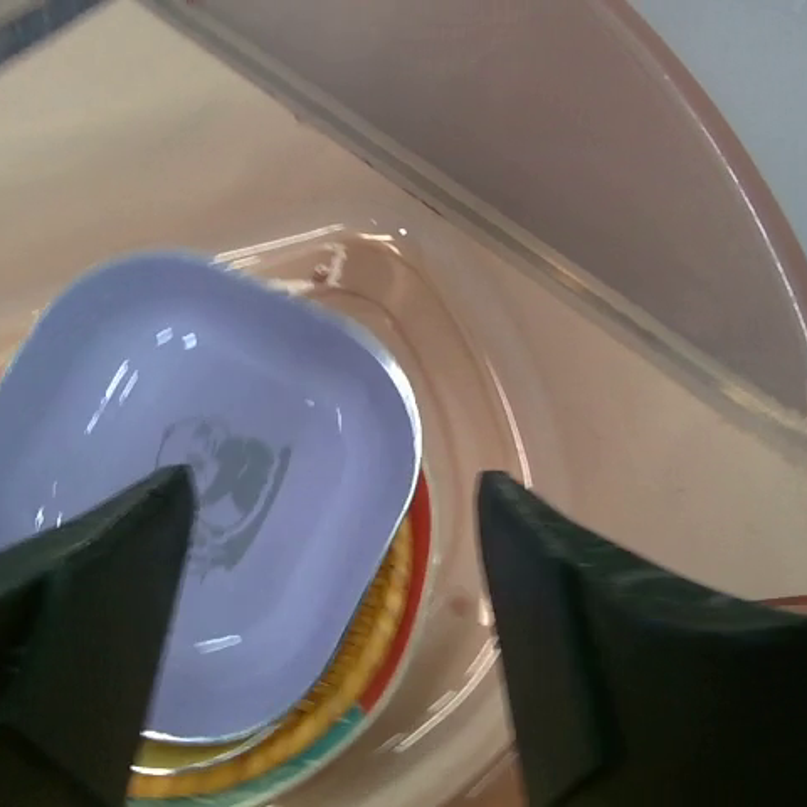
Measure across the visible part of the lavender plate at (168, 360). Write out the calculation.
Physical span ≈ 14.3 cm
Opposite edges: (2, 380), (361, 595)
Span in the image = √((361 - 2)² + (595 - 380)²) = 418 px
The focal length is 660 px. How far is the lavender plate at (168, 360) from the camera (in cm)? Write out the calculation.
Distance from the camera = focal length × physical span / span in the image = 660 × 14.3 / 418 = 22.6 cm
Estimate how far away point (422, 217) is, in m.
0.375
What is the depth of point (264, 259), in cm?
35.8
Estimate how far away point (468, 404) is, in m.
0.333
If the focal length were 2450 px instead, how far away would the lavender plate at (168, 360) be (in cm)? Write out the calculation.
Distance from the camera = focal length × physical span / span in the image = 2450 × 14.3 / 418 = 83.8 cm
